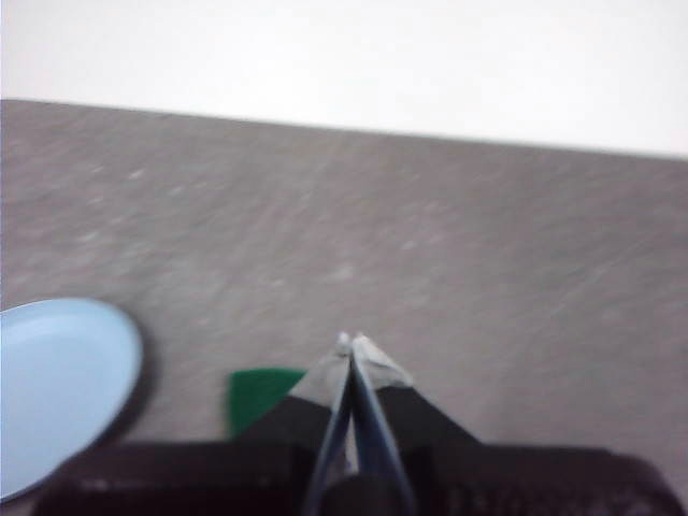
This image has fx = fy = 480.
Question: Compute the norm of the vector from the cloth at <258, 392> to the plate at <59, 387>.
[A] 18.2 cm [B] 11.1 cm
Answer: A

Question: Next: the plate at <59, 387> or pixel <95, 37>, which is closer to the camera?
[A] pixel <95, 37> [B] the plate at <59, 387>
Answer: B

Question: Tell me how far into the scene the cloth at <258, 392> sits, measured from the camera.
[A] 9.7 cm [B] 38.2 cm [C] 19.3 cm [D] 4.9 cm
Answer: B

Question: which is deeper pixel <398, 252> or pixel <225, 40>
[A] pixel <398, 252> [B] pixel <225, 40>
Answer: B

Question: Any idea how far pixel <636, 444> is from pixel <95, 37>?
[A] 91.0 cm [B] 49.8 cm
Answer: A

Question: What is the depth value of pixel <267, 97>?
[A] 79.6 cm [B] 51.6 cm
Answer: A

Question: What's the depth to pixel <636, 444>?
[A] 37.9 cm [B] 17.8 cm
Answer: A

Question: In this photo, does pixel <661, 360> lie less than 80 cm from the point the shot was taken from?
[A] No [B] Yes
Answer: B

